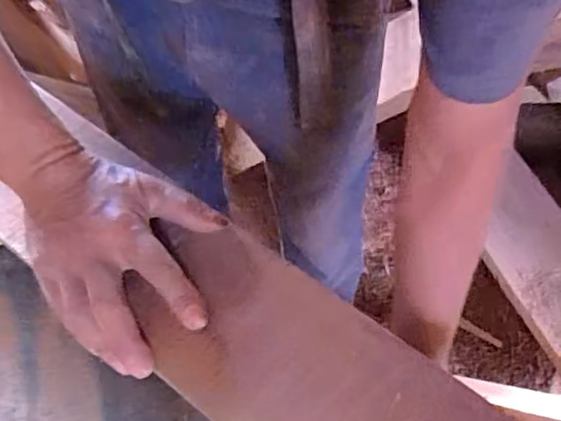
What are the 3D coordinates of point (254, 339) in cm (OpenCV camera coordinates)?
(-1.7, 9.2, 41.8)

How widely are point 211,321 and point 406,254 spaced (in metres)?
0.16

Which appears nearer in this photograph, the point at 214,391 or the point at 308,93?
the point at 214,391

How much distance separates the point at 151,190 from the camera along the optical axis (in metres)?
0.47

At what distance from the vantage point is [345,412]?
374 millimetres

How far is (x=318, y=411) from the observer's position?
1.241ft

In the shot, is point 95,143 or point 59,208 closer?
point 59,208

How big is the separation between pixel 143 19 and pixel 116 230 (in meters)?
0.26

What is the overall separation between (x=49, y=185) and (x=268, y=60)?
0.27m

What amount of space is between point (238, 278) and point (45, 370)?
0.16 meters

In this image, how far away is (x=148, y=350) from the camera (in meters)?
0.42

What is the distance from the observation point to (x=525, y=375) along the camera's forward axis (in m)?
1.03

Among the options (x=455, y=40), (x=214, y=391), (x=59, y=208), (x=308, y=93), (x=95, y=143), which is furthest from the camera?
(x=308, y=93)

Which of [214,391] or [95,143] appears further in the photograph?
[95,143]

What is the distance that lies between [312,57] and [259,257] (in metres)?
0.23

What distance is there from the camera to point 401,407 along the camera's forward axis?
0.37 meters

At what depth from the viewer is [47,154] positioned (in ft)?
1.53

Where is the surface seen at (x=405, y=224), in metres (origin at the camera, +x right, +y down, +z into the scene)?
(0.098, 0.012, 0.457)

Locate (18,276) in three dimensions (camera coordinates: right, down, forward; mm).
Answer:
(-210, 59, 526)

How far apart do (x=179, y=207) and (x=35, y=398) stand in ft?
0.58

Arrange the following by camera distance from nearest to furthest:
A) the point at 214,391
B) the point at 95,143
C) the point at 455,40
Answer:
the point at 455,40 → the point at 214,391 → the point at 95,143

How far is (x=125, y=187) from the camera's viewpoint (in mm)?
469

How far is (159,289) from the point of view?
0.43 m
